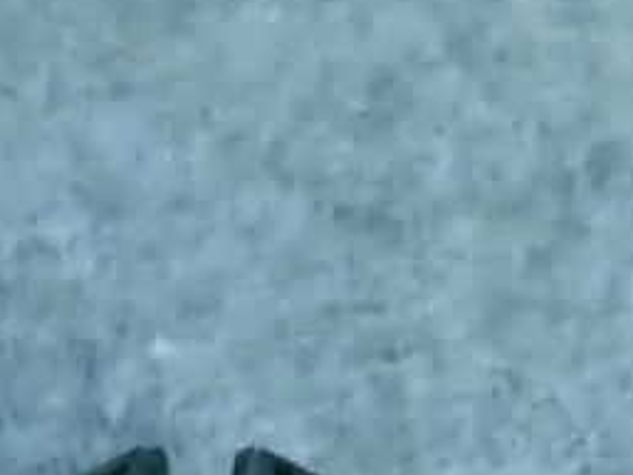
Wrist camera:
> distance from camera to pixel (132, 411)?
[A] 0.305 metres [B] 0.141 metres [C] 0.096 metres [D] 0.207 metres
[B] 0.141 metres
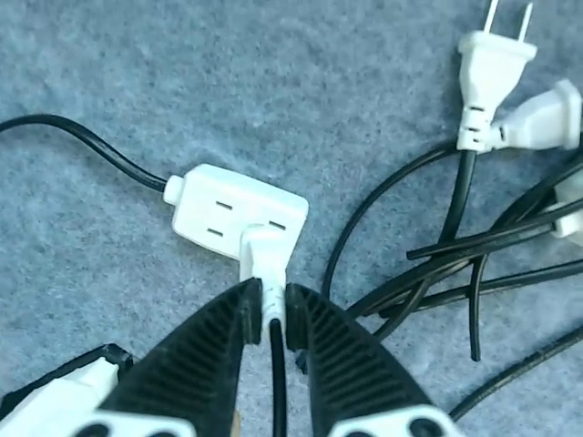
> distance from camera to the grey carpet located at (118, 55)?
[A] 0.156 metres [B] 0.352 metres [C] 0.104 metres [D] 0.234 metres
[A] 0.156 metres
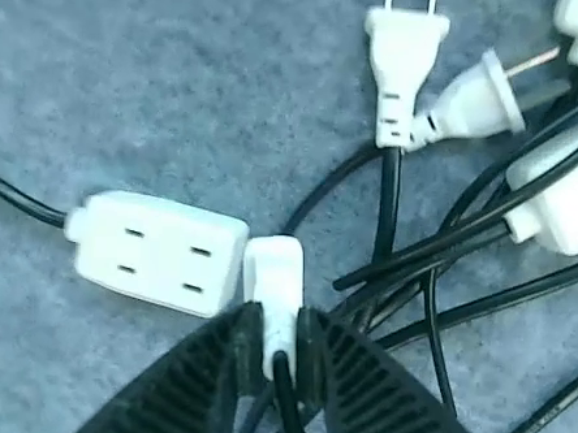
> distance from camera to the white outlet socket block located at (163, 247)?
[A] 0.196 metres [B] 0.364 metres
[A] 0.196 metres
